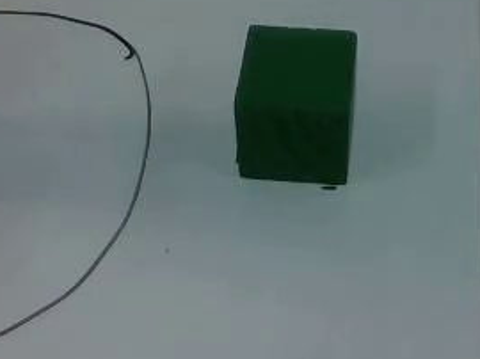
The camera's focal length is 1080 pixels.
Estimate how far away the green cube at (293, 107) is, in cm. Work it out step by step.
True size ≈ 6.7 cm
Edge pixels: (289, 180), (299, 29)
Size in the image = √((299 − 289)² + (180 − 29)²) = 151 px
Distance from the camera = focal length × true size / size in the image = 1080 × 6.7 / 151 = 47.9 cm
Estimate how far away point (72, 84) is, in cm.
53.2
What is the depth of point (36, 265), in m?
0.460
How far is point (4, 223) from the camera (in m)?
0.476
